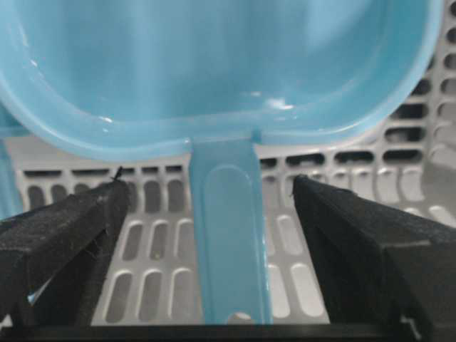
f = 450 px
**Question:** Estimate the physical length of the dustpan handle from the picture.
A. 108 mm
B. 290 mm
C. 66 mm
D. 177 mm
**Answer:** C

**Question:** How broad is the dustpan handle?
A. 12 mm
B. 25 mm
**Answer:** B

